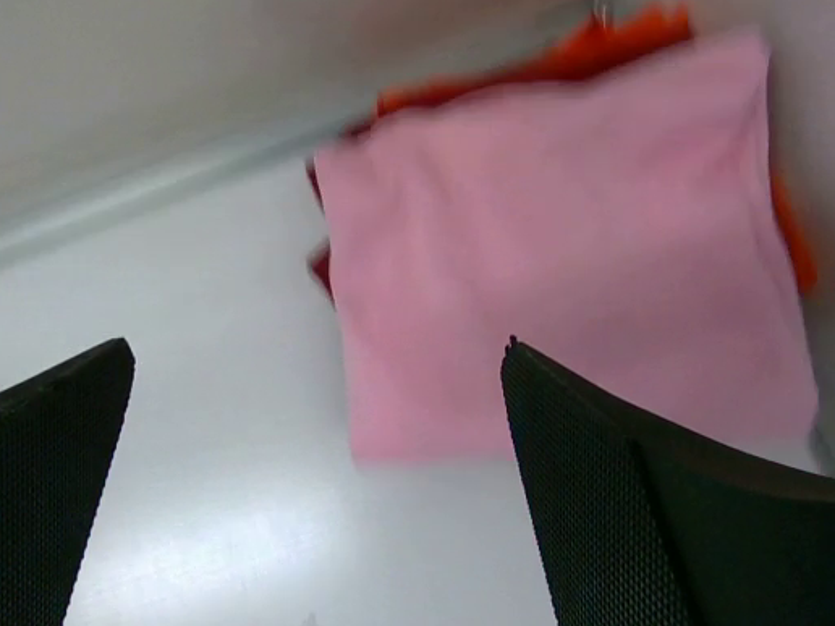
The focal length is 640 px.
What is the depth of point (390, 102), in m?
0.369
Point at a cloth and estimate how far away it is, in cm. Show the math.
Position in the image: (614, 243)
Endpoints: (335, 296), (778, 232)
Size in the image = √((778 − 335)² + (296 − 232)²) = 448 px
Physical size ≈ 21.2 cm
Depth = focal length × physical size ÷ size in the image = 640 × 21.2 ÷ 448 = 30.3 cm
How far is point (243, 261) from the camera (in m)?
0.420
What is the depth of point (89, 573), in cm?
39.3
